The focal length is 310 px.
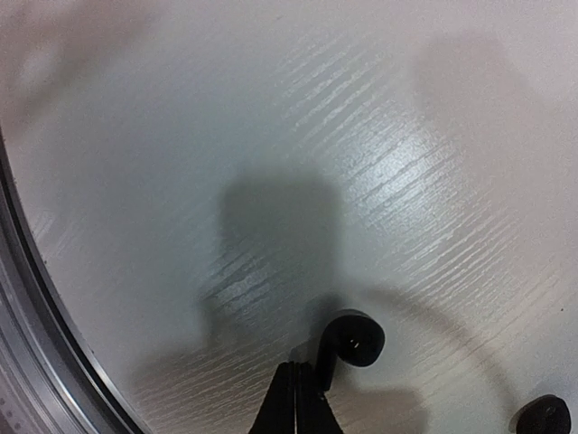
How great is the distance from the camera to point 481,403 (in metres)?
0.084

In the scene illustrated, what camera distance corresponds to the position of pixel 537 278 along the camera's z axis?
0.263ft

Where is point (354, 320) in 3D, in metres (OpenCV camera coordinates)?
(0.019, 0.031, 0.086)

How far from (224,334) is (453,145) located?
0.318 feet

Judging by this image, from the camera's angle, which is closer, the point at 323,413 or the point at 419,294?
the point at 323,413

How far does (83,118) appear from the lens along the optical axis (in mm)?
107

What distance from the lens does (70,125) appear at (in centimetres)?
10.8

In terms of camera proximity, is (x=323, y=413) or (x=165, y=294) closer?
(x=323, y=413)

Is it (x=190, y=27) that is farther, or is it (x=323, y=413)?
(x=190, y=27)

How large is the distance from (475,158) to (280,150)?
62 mm

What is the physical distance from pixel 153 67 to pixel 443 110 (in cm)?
10.4

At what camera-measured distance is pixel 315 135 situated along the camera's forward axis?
9.1 cm

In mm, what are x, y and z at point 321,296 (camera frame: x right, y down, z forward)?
(9, 25, 92)

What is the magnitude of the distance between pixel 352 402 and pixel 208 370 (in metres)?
0.053

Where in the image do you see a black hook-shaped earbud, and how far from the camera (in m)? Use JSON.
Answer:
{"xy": [350, 342], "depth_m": 0.085}

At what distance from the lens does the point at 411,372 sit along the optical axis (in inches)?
3.48

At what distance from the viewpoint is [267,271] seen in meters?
0.095

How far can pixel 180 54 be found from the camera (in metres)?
0.098
